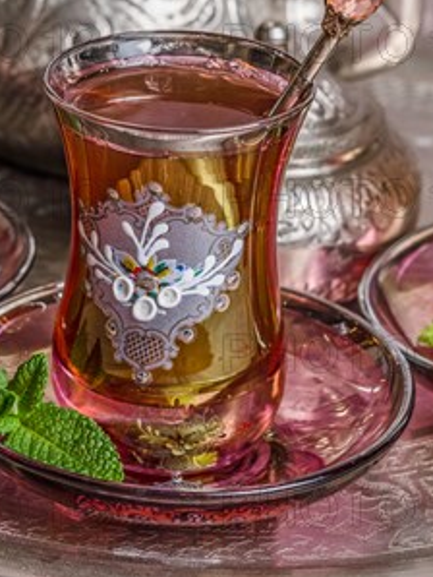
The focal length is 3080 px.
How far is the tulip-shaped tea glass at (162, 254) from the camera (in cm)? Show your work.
Opposite edges: (179, 32), (179, 476)
Physical span ~ 9.4 cm
Span in pixels = 476 - 32 = 444 px
Depth = focal length * physical span / span in pixels = 3080 * 9.4 / 444 = 65.2 cm
